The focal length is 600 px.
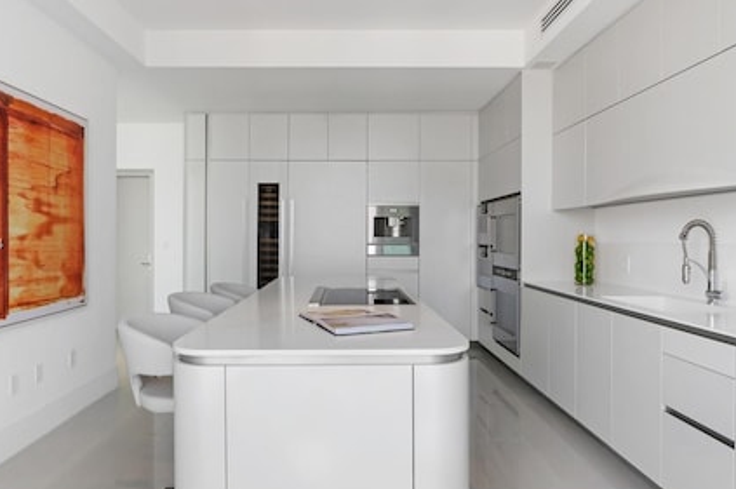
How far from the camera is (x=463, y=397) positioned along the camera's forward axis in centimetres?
177

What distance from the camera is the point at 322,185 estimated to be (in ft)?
20.2

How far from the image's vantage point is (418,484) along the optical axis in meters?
1.73

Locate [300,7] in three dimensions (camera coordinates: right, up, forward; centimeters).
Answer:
(-47, 161, 406)

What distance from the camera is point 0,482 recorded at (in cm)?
269

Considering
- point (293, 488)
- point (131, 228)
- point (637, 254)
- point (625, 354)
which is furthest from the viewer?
point (131, 228)

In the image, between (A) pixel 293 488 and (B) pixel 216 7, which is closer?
(A) pixel 293 488

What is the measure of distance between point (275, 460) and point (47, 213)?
245cm

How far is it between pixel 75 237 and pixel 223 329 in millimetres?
2225

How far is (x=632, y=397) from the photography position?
2.84 m

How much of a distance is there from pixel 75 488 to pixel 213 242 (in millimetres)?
3634

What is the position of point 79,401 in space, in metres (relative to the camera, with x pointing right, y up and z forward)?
(-1.87, -1.01, 3.77)

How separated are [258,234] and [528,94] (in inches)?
116

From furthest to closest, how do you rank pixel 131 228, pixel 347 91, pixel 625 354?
1. pixel 131 228
2. pixel 347 91
3. pixel 625 354

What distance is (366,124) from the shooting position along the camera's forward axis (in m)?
6.17

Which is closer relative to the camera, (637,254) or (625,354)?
(625,354)

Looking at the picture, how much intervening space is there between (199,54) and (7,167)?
1.93m

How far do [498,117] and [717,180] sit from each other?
114 inches

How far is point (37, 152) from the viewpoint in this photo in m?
3.26

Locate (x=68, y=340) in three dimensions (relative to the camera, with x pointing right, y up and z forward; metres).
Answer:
(-1.89, -0.60, 3.67)

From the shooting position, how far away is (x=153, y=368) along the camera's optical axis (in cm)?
224

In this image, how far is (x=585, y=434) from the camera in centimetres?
356

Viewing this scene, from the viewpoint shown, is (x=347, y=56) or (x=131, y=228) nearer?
(x=347, y=56)
